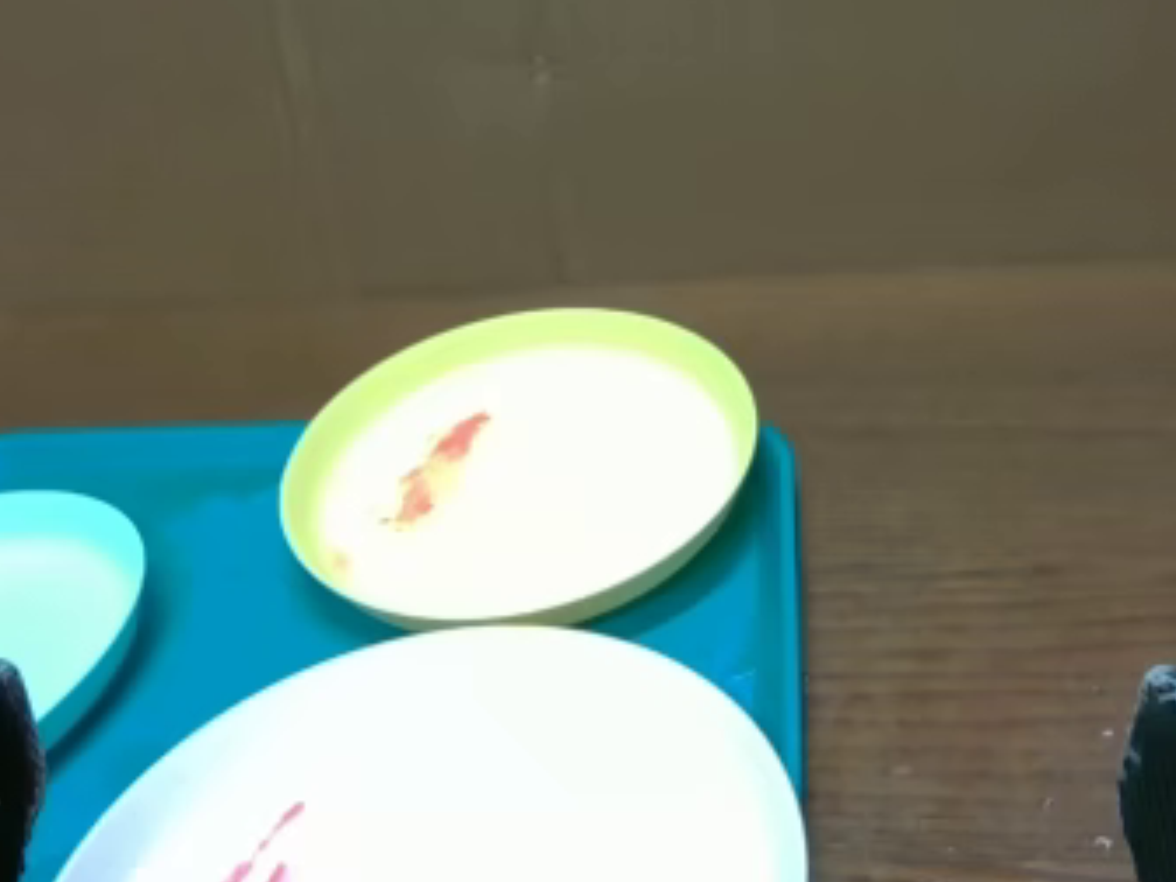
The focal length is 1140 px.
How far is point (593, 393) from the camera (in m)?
0.494
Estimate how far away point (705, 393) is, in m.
0.463
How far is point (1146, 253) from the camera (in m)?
0.579
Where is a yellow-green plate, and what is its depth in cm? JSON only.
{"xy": [509, 481], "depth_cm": 45.3}
